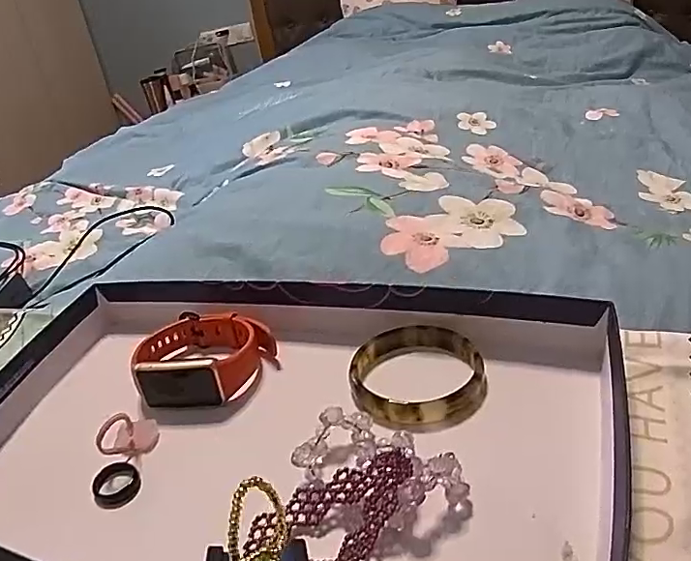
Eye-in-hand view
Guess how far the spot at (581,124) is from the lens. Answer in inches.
About 36.7 in from the camera.
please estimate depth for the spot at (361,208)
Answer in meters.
0.581 m, roughly.
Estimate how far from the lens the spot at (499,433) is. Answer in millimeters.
Looks like 237 mm.
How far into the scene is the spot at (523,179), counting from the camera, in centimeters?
I'd estimate 70.7 cm.
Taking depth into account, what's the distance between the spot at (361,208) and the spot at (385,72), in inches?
I'd say 29.6 in.
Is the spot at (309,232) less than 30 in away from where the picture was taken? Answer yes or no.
Yes.
